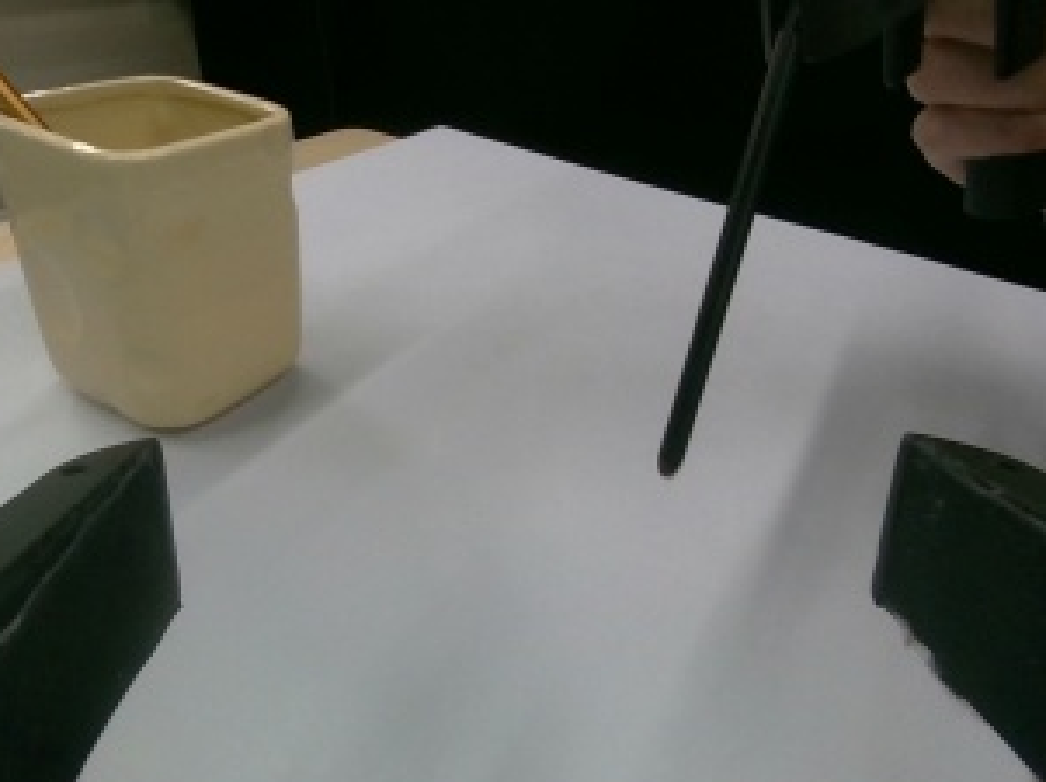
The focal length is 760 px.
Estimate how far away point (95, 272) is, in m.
0.249
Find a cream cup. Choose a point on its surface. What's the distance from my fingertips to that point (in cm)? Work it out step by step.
Where the fingertips would meet: pixel (513, 467), depth ~ 11.4 cm
Cream cup: pixel (154, 245), depth ~ 24.1 cm
Forward = object depth - fingertip depth = 24.1 - 11.4 = 12.7 cm
Right of the fingertips ~ -10.4 cm
Down from the fingertips ~ -6.3 cm
Total distance = sqrt(forward**2 + right**2 + down**2) = sqrt(12.7**2 + (-10.4)**2 + (-6.3)**2) = 17.6 cm
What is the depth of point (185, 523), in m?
0.256
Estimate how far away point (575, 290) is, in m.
0.421
